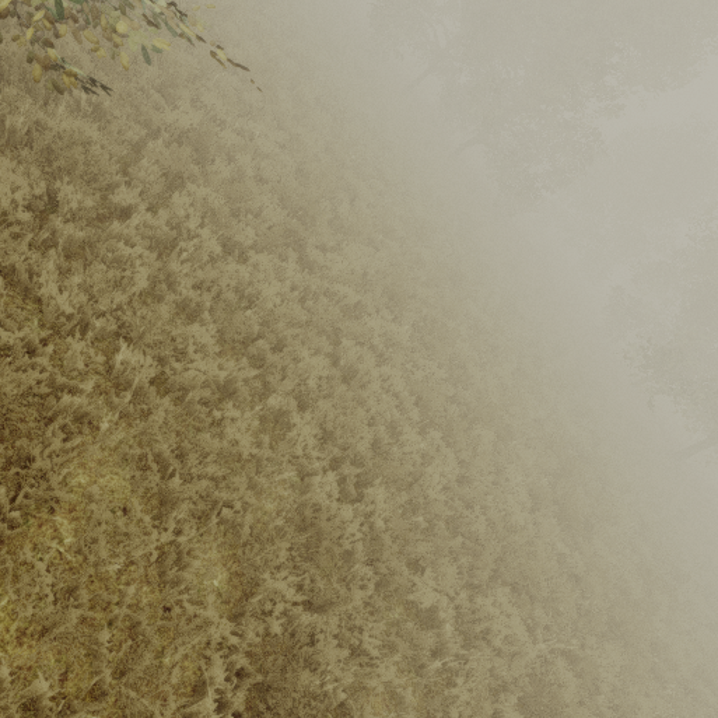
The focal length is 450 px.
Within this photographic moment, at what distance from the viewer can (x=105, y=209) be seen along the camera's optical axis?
5.09 metres

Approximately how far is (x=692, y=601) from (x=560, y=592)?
8.74 metres

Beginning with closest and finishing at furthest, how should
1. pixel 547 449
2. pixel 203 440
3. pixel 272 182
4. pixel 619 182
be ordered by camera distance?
pixel 203 440 → pixel 272 182 → pixel 547 449 → pixel 619 182

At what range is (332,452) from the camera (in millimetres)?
6032

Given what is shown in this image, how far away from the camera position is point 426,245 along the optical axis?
14.2 metres

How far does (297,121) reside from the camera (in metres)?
11.7

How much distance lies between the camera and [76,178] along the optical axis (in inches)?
189

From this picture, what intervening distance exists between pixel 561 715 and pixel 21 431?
7.14 metres

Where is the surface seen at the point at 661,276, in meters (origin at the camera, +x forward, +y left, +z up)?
(26.65, -17.13, 4.80)

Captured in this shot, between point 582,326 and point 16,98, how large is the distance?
89.7 feet

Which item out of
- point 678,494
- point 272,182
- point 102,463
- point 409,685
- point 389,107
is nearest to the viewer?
point 102,463

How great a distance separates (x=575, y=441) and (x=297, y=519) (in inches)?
431

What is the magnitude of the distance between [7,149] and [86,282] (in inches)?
80.3

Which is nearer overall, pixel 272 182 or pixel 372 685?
pixel 372 685

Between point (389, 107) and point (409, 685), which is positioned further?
point (389, 107)

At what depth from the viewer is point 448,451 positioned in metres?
7.76

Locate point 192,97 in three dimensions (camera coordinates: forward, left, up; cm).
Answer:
(795, 312, 491)

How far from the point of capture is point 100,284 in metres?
4.49

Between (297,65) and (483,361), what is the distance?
1085 centimetres

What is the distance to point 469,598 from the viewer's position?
6.80 metres

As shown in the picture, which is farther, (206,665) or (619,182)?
(619,182)

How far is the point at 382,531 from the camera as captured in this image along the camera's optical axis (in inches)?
230

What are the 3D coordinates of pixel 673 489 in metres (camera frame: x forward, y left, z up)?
(19.63, -12.83, -5.26)
